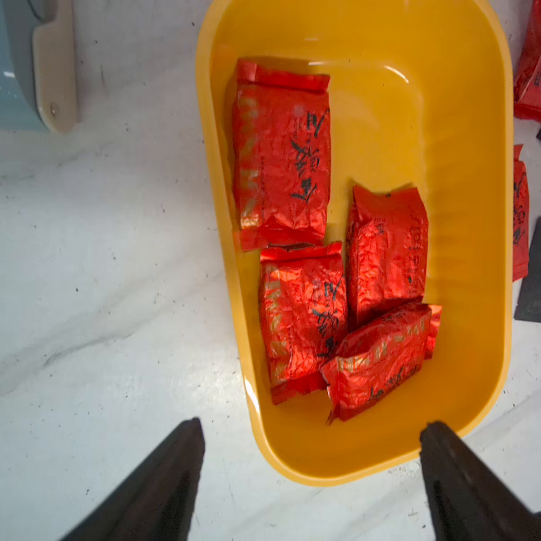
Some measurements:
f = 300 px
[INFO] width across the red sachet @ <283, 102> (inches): 2.2
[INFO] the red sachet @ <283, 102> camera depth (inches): 6.8
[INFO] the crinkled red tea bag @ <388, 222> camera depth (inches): 8.0
